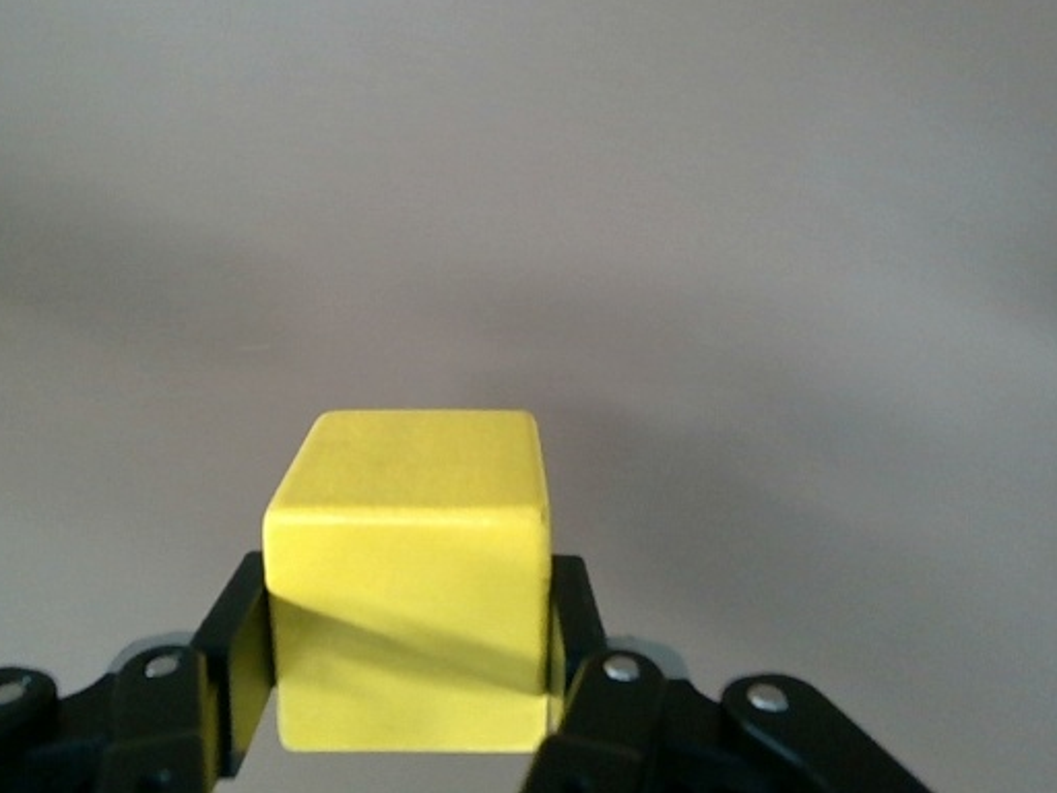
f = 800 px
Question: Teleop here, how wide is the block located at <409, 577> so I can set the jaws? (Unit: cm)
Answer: Looks like 4.8 cm.

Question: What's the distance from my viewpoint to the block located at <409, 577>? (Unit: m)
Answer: Approximately 0.136 m.

